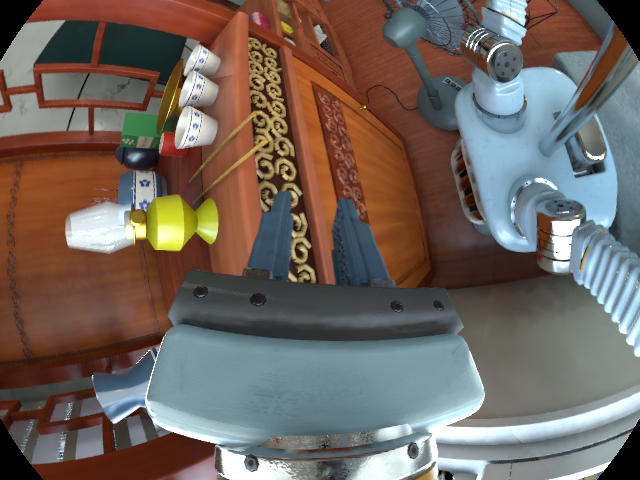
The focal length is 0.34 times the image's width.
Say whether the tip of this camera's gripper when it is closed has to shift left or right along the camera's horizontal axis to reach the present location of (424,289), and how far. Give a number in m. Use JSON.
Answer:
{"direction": "right", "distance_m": 0.044}

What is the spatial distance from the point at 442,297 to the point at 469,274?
1.081m

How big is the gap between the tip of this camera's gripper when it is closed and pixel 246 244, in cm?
9.0

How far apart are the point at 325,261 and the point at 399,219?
0.441 m

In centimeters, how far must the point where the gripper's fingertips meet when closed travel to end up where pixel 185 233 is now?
15.5

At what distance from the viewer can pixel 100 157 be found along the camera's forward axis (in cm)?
43.3

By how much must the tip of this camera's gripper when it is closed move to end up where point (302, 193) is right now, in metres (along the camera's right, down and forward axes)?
(-0.022, -0.053, 0.182)

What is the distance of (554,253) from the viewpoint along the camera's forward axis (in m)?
0.224

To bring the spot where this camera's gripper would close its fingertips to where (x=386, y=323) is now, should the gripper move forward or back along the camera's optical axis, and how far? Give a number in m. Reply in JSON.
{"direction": "back", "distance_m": 0.092}

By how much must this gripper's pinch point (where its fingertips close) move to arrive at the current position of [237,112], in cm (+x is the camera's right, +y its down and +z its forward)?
(-9.0, -12.7, 6.0)

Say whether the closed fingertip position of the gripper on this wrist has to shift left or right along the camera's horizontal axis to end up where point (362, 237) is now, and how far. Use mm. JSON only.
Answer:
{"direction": "right", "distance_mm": 27}

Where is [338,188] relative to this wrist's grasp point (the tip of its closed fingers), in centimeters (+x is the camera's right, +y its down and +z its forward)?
(4.1, -8.0, 26.2)

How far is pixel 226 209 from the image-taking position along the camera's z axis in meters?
0.228

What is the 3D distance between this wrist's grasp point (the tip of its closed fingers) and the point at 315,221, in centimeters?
17.4

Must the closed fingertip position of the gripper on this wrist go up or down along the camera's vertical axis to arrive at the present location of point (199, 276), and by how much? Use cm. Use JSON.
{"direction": "down", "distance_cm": 3.1}

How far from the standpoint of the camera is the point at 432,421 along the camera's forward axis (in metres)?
0.037

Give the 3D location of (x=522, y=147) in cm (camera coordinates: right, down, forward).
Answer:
(52.5, -24.0, 36.4)

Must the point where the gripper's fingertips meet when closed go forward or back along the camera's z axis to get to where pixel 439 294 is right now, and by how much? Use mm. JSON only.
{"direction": "back", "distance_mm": 79}

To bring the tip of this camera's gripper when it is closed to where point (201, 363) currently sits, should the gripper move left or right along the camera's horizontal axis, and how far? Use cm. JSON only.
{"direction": "left", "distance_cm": 2.2}

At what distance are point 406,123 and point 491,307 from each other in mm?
979
